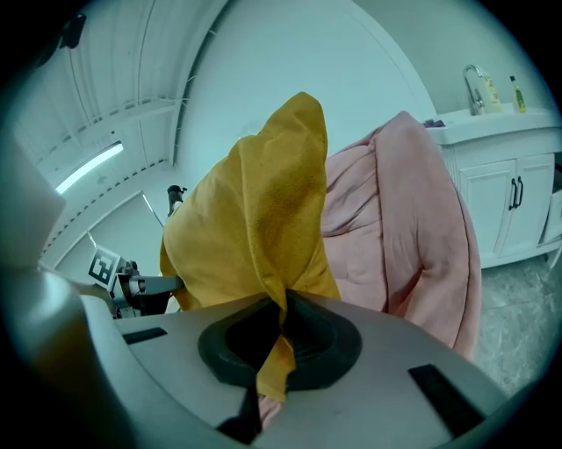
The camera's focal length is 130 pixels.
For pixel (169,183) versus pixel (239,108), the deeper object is pixel (169,183).
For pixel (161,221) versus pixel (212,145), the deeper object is pixel (161,221).
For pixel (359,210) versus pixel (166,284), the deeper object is pixel (359,210).
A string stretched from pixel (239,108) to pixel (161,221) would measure 3.04 m.
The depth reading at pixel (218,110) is 1.15 m.
